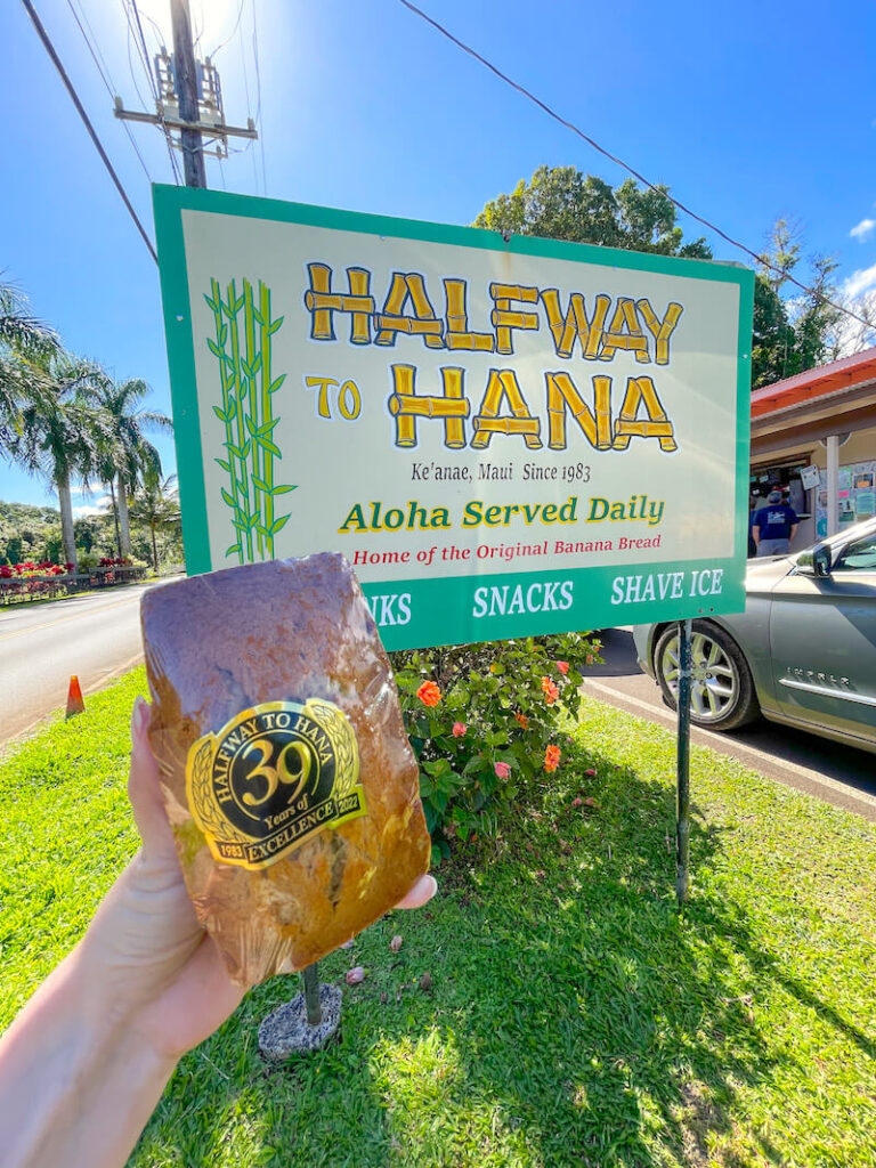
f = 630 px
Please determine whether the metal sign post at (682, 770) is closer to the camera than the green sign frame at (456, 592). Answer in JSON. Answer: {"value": false}
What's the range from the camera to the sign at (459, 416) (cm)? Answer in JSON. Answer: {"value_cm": 170.3}
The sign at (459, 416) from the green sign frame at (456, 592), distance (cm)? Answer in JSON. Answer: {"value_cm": 47.9}
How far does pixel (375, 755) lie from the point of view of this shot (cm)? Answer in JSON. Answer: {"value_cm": 100.7}
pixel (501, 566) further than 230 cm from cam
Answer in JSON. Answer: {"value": false}
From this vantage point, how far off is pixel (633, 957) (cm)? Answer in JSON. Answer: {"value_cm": 183.9}
